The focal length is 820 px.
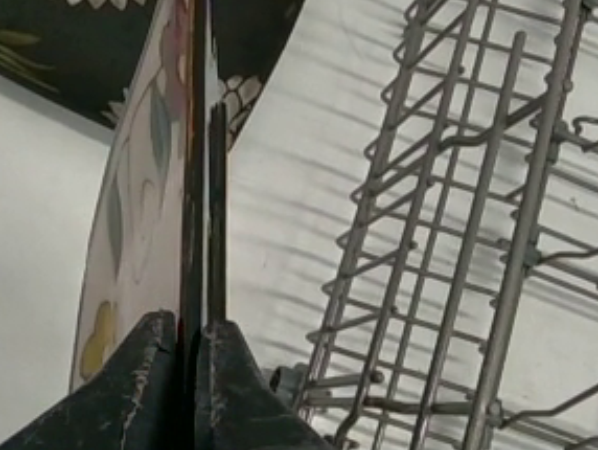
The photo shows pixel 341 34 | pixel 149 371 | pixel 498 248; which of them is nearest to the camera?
pixel 149 371

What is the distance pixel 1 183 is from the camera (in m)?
0.467

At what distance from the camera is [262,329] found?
49.1 cm

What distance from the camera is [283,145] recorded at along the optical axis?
1.715ft

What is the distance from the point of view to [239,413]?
94 millimetres

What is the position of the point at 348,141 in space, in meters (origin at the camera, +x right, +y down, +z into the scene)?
(0.031, -0.054, 0.536)

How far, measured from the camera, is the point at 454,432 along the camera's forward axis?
50.0 cm

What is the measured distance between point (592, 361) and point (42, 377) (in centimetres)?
34.5

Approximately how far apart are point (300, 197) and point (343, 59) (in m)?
0.101

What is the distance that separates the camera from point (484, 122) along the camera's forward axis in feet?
1.817

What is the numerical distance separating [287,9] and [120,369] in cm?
44.8

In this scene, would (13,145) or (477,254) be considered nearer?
(13,145)

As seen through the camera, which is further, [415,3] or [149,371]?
[415,3]

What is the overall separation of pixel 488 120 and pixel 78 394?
48.8 cm

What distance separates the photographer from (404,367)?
501 millimetres

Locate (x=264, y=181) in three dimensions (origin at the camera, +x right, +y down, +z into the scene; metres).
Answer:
(-0.022, -0.027, 0.513)

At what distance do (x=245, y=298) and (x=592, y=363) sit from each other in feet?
0.755

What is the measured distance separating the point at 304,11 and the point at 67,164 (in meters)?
0.189

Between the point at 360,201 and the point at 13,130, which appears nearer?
the point at 13,130

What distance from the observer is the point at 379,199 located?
52.4 centimetres

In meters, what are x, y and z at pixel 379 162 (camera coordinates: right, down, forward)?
(0.050, -0.039, 0.526)

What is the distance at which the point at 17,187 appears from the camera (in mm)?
470

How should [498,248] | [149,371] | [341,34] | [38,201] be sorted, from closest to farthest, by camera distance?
[149,371] < [38,201] < [498,248] < [341,34]
